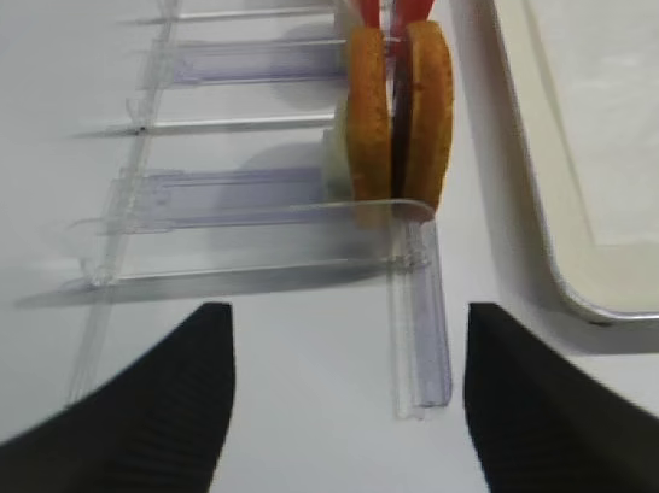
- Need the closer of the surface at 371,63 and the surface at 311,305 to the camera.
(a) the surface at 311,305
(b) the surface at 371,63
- b
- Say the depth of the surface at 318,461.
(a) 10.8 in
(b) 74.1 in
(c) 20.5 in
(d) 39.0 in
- a
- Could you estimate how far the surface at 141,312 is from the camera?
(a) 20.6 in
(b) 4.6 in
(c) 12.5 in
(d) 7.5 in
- c
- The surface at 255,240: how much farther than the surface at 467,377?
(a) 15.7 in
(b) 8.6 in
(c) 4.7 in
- b
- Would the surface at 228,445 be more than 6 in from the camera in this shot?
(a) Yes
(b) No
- a
